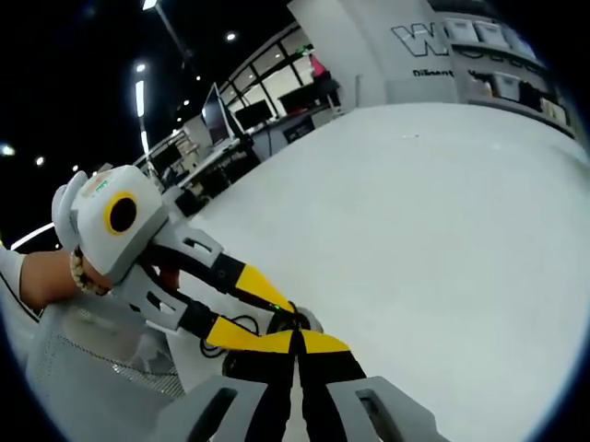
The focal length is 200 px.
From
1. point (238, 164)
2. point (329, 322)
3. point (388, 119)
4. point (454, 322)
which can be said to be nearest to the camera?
point (454, 322)

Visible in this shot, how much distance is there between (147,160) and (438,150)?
5.93 metres

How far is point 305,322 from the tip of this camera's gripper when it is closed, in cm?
0.9

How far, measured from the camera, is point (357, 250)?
0.618 feet

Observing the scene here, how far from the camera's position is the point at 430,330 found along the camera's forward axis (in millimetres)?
102

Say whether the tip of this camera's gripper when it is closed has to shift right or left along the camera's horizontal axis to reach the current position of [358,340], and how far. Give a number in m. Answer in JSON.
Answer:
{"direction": "right", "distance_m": 0.040}

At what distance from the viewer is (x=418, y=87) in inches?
26.74

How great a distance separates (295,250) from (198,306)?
13.5cm

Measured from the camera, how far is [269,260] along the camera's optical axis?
23.2 cm

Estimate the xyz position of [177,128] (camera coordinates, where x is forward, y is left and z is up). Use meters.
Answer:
(3.979, 3.249, 2.861)

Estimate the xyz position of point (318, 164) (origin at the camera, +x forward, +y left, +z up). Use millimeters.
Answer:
(411, -47, 154)

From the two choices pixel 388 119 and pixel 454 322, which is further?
pixel 388 119

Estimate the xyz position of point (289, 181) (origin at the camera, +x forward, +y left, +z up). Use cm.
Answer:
(39.6, 1.6, 10.8)

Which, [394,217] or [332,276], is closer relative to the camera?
[332,276]

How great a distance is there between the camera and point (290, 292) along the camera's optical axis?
183 millimetres

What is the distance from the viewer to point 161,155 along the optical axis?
2.76 metres

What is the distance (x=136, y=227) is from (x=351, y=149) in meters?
0.43

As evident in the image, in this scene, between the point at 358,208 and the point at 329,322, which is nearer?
the point at 329,322

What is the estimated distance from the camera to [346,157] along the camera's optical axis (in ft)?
1.24

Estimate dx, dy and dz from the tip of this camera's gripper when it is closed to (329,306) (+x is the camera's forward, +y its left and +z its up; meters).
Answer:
(0.030, -0.023, 0.001)

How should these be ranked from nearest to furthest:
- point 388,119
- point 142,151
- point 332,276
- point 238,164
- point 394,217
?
point 332,276 → point 394,217 → point 388,119 → point 238,164 → point 142,151

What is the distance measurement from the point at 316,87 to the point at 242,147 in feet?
6.44

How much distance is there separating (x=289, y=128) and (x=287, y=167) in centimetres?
176.6

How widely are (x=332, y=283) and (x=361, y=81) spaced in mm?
1923

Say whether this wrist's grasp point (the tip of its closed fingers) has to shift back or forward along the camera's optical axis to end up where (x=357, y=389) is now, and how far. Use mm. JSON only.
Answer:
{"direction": "back", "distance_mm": 79}

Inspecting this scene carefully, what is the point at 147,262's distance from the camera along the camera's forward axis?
0.410 feet

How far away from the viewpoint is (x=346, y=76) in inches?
64.35
